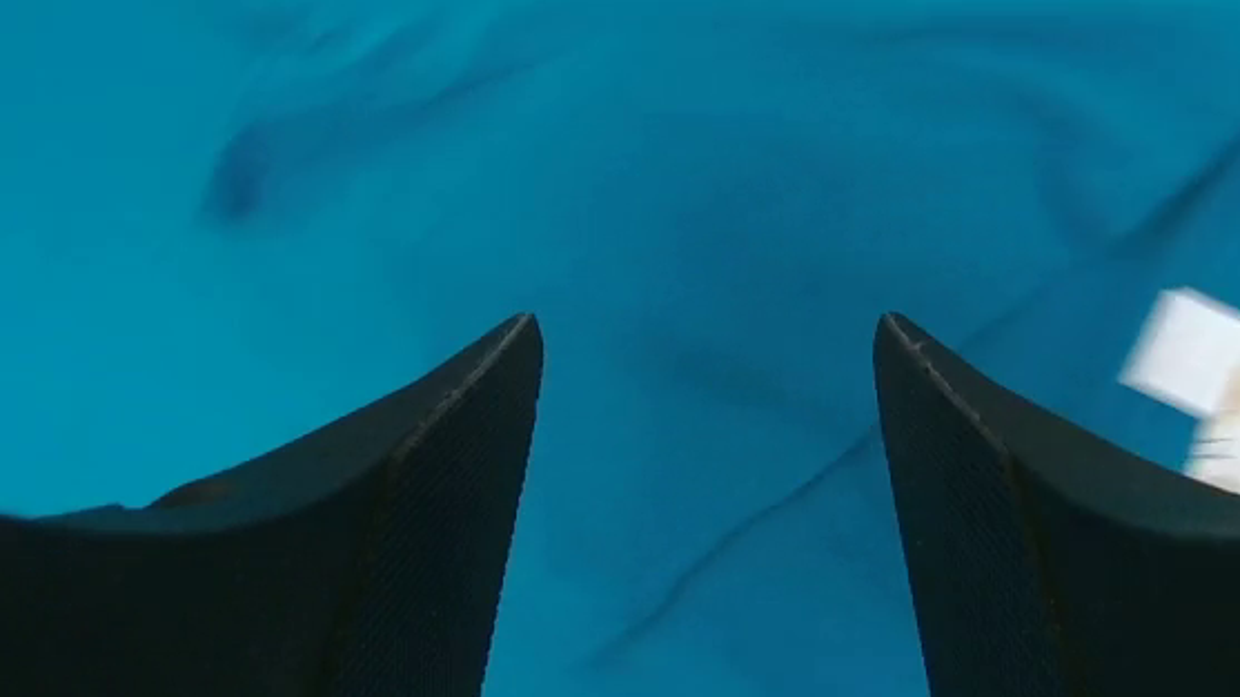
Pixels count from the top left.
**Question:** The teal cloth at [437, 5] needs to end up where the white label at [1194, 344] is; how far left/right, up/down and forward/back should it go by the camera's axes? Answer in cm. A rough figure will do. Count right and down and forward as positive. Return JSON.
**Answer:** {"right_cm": 19, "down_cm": 9, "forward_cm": -1}

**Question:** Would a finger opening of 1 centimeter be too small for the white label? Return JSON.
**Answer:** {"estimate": true}

